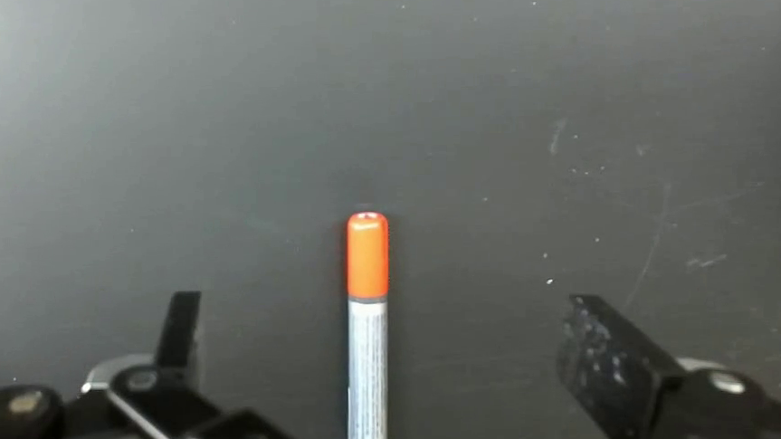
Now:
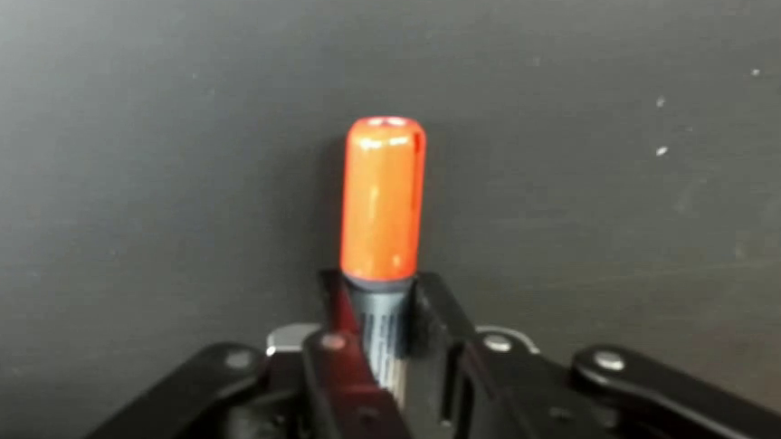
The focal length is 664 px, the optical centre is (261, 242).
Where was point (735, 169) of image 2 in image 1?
[594, 286]
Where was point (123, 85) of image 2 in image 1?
[249, 239]
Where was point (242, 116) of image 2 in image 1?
[312, 255]
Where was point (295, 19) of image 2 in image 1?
[341, 207]
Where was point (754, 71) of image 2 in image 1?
[597, 233]
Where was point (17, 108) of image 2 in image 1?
[193, 251]
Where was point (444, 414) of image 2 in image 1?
on the gripper
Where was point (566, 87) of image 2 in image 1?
[491, 241]
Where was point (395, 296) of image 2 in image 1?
moved
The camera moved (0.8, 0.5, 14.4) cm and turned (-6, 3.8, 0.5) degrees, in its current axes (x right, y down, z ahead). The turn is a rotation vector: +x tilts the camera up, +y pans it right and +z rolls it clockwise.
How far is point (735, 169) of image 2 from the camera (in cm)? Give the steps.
In image 1: (594, 286)
Lens distortion: small
Without the rotation = (594, 286) rotated by (6, -3.8, -0.5) degrees = (540, 213)
Disparity in x = 540 − 735 = -195 px
Pixels from centre = 540 − 261 = 279 px
Depth = (focal length × move right − pixels from centre × move ahead) ÷ disparity = (664 × 0.8 − 279 × 14.4) ÷ (-195) = (531.2 − 4017.6) ÷ (-195) = -3486.4 ÷ (-195) = 17.9 cm
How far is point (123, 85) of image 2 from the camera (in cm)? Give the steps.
In image 1: (249, 239)
Lens distortion: small
Without the rotation = (249, 239) rotated by (6, -3.8, -0.5) degrees = (204, 169)
Disparity in y = 169 − 85 = 84 px
Pixels from centre = 169 − 242 = -73 px
Depth = (focal length × move down − pixels from centre × move ahead) ÷ disparity = (664 × 0.5 − (-73) × 14.4) ÷ 84 = (332 − (-1051.2)) ÷ 84 = 1383.2 ÷ 84 = 16.5 cm
